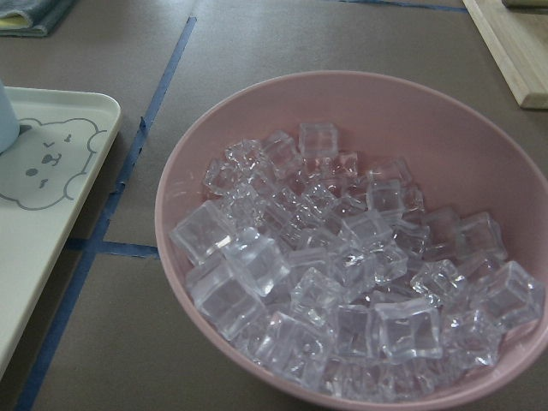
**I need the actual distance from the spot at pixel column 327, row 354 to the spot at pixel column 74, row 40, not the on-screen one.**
Around 440 mm

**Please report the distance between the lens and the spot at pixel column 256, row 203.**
Around 236 mm

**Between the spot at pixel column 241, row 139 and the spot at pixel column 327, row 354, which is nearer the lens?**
The spot at pixel column 327, row 354

